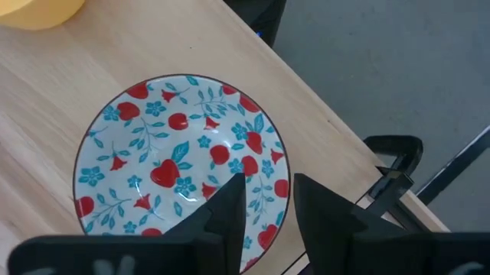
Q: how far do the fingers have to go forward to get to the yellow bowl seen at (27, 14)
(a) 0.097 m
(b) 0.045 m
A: (a)
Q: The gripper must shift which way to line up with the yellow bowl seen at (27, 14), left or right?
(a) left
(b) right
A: (a)
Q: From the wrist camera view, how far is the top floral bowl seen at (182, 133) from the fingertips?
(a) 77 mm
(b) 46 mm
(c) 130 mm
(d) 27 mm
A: (a)
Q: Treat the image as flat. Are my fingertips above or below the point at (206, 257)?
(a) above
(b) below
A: (a)
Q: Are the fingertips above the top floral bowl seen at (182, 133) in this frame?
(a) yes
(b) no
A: (b)
